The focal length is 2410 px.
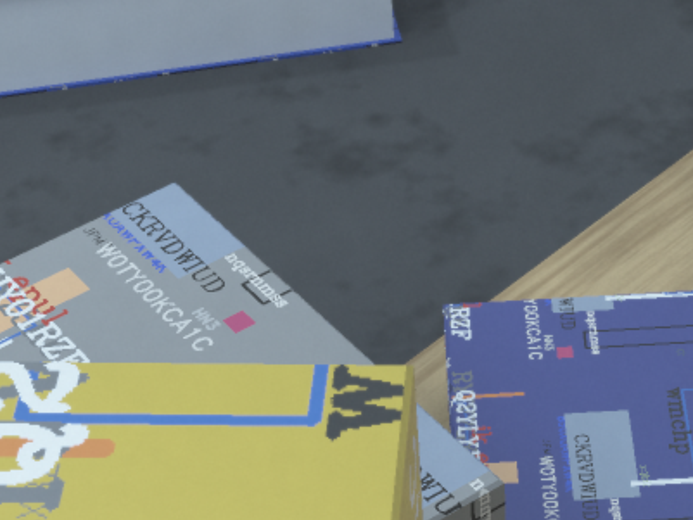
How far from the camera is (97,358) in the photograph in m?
0.50

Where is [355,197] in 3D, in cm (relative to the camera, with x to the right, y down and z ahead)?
(0.2, -1.7, 65.1)

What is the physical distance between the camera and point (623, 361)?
0.55m

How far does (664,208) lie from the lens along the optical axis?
638 millimetres

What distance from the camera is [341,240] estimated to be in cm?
63.7

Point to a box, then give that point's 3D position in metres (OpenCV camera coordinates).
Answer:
(640,453), at (0.065, 0.043, 0.529)

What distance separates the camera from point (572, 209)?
2.103 feet

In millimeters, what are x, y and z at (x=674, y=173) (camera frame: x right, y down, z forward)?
(89, -23, 649)

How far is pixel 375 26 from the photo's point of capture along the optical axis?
70.1 centimetres

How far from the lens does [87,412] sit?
0.28m

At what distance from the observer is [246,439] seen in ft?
0.92
